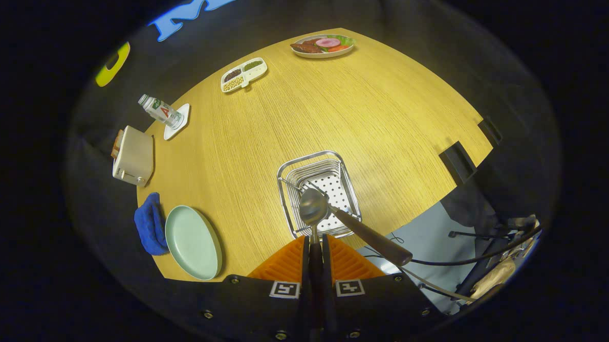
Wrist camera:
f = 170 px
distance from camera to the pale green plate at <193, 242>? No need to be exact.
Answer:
28 centimeters.
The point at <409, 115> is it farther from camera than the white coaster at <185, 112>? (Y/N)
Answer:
N.
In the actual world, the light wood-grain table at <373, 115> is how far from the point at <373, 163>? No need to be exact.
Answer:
12 centimeters.
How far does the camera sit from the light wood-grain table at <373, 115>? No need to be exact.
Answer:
28 centimeters.
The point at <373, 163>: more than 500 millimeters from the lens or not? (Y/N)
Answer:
N.
